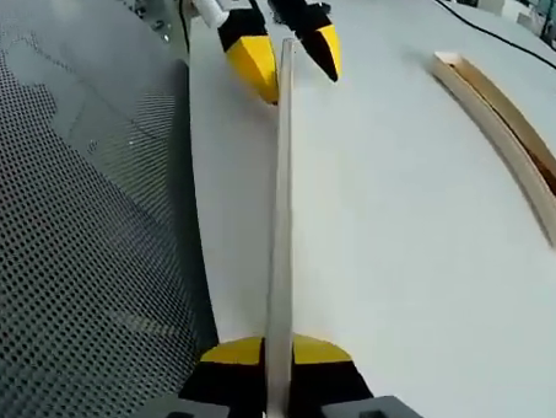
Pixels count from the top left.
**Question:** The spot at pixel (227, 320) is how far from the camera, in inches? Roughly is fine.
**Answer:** 5 in or so.

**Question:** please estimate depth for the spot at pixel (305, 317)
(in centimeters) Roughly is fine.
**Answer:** The spot at pixel (305, 317) sits about 13 cm away.

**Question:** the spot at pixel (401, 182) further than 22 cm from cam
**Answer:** no

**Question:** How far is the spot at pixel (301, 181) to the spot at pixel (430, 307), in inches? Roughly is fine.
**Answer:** Roughly 5 in.

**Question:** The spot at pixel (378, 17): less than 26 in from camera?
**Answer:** yes

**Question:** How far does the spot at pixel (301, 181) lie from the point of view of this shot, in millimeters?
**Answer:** 174 mm, roughly.

